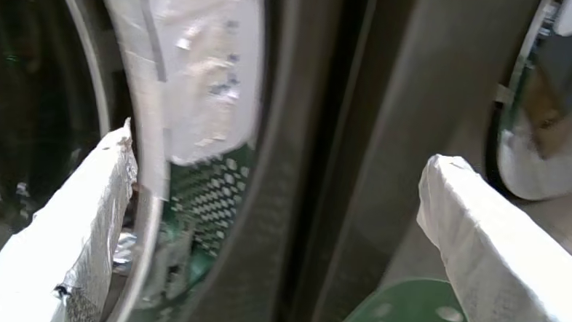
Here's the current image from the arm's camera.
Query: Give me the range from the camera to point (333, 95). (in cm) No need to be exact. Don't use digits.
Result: Thirty-two centimetres.
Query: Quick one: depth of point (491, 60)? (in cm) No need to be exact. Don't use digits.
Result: Thirty-four centimetres.
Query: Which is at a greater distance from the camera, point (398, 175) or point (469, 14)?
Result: Point (398, 175).
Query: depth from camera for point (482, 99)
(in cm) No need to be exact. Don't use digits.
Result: Thirty-six centimetres.
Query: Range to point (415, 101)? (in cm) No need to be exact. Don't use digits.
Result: Thirty-three centimetres.
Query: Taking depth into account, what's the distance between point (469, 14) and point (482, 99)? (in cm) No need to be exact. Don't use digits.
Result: Eight centimetres.
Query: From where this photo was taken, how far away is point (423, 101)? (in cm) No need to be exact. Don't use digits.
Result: Thirty-four centimetres.
